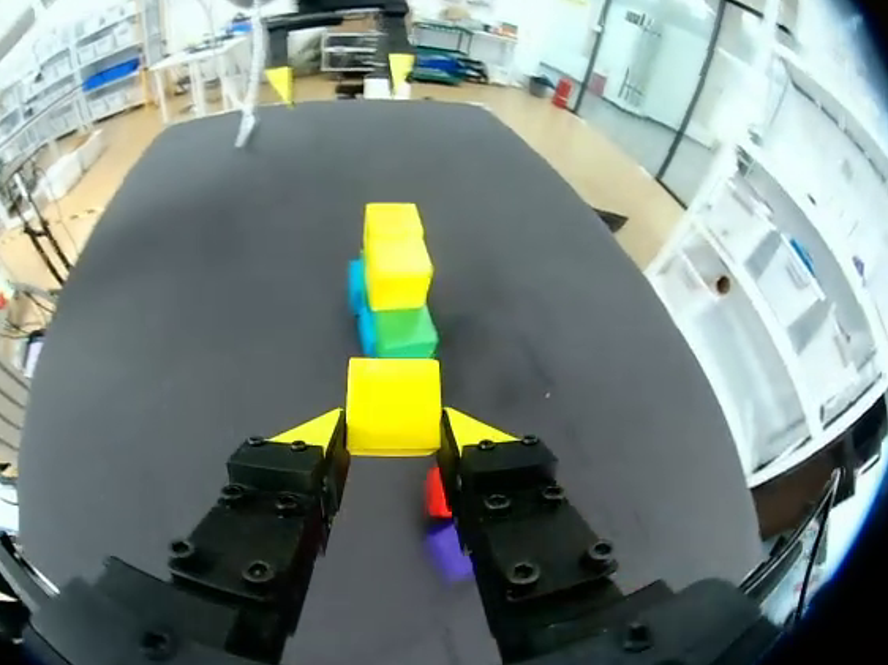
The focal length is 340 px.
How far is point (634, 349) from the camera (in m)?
0.262
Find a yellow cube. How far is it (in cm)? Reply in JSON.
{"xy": [392, 394], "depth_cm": 10.4}
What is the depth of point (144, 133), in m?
2.188
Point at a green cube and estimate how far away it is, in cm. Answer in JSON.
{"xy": [406, 335], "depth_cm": 17.9}
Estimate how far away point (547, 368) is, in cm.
24.2
